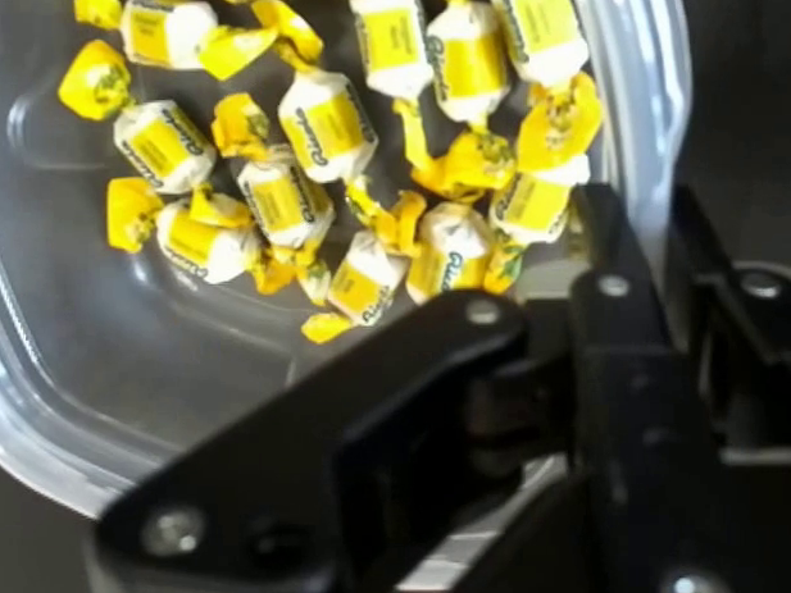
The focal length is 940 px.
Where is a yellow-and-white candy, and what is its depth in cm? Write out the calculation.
Location: (326, 126)
Edges: (300, 69), (348, 176)
Size in the image = √((348 - 300)² + (176 - 69)²) = 117 px
True size ≈ 2.5 cm
Depth = focal length × true size / size in the image = 940 × 2.5 / 117 = 20.1 cm
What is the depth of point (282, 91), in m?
0.217
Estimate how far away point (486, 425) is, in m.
0.122
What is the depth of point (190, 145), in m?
0.220
